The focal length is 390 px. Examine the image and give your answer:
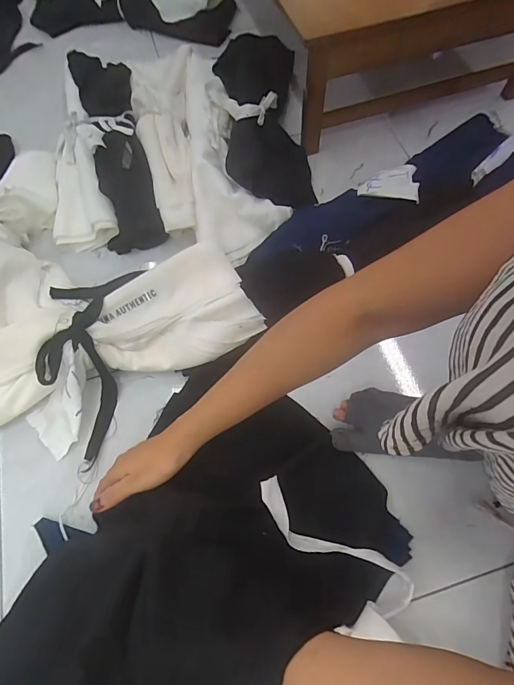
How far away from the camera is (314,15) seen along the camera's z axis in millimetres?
585

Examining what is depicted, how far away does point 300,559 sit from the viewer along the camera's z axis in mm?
458

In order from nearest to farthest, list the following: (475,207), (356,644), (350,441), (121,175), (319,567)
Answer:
(475,207)
(356,644)
(319,567)
(350,441)
(121,175)

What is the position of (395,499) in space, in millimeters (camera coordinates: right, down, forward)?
(178, 202, 505)

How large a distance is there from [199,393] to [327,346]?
280mm

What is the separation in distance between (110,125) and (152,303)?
0.378 meters

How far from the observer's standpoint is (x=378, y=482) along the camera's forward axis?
51.3 centimetres

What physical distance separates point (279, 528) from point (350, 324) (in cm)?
26.9

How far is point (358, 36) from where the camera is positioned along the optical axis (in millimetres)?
569

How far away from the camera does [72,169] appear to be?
711 mm

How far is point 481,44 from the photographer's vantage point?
2.161 feet

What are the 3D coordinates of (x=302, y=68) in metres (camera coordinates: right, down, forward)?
(0.071, -0.423, 0.607)

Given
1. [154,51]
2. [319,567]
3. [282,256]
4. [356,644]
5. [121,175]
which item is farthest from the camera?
[154,51]

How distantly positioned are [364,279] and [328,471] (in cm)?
28.8

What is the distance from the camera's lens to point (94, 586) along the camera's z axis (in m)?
0.459

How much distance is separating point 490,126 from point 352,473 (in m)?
0.697

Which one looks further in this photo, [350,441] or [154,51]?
[154,51]

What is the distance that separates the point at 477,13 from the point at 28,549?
39.28 inches

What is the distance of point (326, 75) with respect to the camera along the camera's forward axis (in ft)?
2.078

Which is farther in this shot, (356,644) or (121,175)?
(121,175)

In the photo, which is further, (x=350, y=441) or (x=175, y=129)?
(x=175, y=129)

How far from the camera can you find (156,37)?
89.8 cm

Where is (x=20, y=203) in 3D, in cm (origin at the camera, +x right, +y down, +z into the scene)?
(-40.5, -23.9, 67.3)
